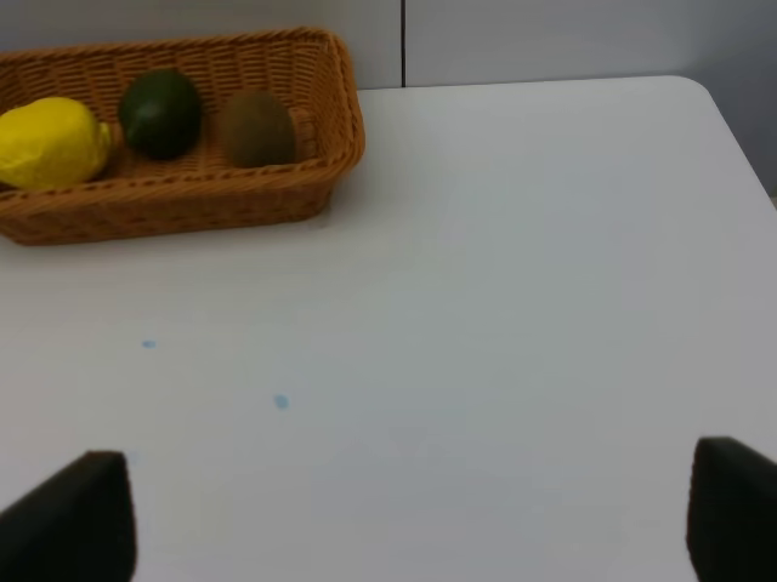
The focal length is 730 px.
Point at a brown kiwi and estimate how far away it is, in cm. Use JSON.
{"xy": [256, 130], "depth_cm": 53.3}
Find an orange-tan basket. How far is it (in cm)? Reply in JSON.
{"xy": [181, 204], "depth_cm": 51.1}
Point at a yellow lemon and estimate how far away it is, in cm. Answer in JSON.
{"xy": [47, 142], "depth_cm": 51.9}
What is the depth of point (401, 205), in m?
0.57
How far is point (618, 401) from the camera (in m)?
0.45
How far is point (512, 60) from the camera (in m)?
0.67
